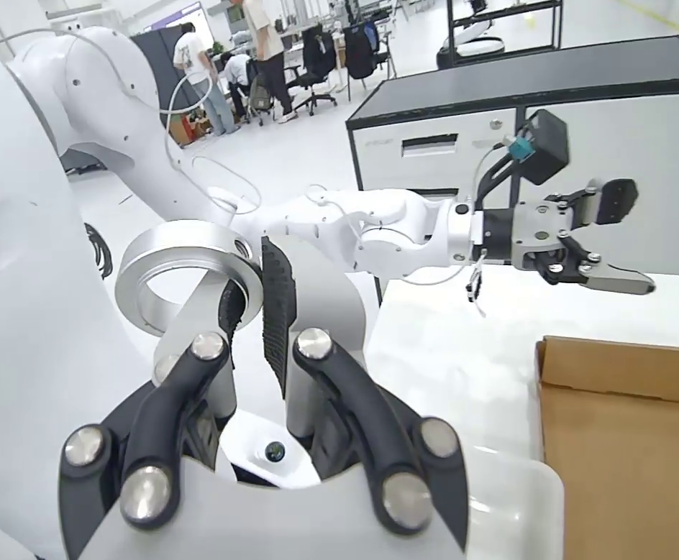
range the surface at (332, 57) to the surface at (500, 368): 426.0 centimetres.
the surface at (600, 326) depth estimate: 53.5 centimetres.
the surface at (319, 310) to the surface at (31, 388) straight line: 27.4 centimetres.
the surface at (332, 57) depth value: 381.6 centimetres.
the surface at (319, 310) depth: 9.7 centimetres.
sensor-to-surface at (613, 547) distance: 34.8 centimetres.
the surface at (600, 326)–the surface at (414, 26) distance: 573.2 centimetres.
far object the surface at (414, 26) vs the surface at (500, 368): The surface at (414, 26).
